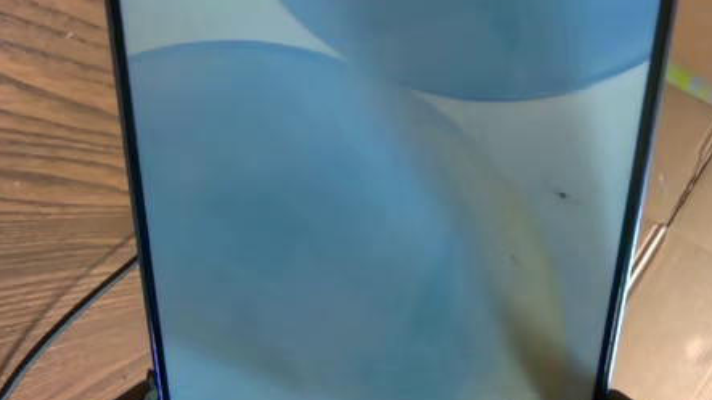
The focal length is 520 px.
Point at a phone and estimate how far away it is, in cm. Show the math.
Location: (388, 90)
Edges: (137, 224), (635, 224)
Size in pixels = 635 - 137 = 498 px
Real size: about 7.6 cm
Distance from the camera = focal length * real size / size in pixels = 520 * 7.6 / 498 = 7.9 cm
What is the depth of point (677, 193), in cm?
89.0
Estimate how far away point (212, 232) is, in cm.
8.0
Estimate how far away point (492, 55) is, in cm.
7.3
